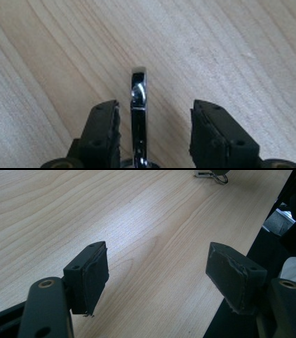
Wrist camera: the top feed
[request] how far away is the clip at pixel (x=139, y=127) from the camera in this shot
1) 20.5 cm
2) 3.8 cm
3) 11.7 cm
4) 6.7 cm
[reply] 3) 11.7 cm
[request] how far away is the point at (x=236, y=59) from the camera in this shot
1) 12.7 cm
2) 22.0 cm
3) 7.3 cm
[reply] 1) 12.7 cm
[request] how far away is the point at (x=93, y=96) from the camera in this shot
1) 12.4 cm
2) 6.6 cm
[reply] 1) 12.4 cm
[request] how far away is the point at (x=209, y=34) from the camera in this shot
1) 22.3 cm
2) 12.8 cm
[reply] 2) 12.8 cm
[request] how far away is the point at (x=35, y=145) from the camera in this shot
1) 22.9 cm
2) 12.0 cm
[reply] 2) 12.0 cm
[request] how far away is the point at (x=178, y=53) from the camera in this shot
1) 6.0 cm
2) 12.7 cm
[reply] 2) 12.7 cm
